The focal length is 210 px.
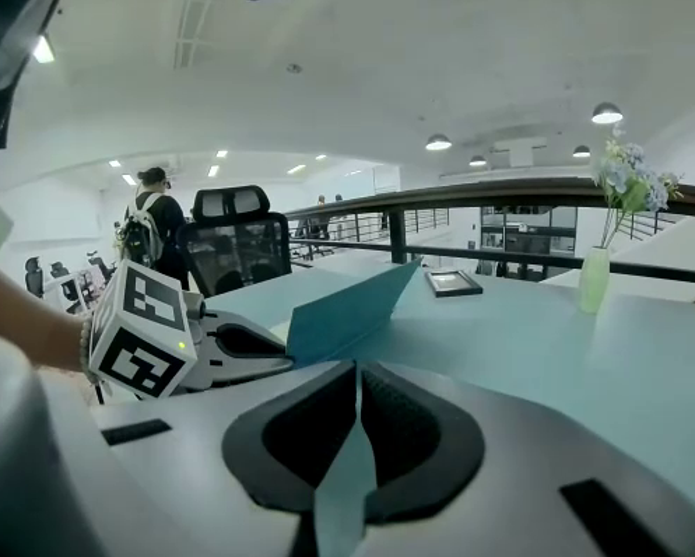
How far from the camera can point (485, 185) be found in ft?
1.720

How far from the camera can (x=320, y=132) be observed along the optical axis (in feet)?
10.318

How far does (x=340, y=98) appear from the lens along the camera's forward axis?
9.226 feet

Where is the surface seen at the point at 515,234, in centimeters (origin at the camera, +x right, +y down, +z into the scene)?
(513.6, -128.8, 529.9)

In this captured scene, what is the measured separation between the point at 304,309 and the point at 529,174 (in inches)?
261.89

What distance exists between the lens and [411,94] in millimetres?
2875

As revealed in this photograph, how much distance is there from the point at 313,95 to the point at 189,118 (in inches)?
73.67

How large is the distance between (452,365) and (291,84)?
376.6 centimetres

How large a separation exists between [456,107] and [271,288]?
485.9 cm

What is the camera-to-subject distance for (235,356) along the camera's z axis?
0.653ft

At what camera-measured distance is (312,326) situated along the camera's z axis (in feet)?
0.799

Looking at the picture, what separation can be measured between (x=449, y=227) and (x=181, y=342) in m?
6.363

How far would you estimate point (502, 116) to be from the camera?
313.4cm

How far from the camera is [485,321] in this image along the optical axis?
0.329 metres

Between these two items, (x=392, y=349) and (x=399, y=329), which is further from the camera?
(x=399, y=329)

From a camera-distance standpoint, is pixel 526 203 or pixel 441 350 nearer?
pixel 441 350

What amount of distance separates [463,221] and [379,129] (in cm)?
378.6

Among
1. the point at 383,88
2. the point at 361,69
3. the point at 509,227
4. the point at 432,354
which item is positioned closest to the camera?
the point at 432,354

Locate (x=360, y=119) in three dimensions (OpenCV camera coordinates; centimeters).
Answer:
(19.2, -287.5, 324.7)

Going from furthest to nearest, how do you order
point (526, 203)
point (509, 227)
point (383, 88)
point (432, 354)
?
point (509, 227)
point (383, 88)
point (526, 203)
point (432, 354)

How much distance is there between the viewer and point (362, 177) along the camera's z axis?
16.658 ft

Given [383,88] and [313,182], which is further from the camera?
[313,182]

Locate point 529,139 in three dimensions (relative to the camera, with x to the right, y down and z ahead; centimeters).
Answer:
(422.2, -320.5, 332.2)
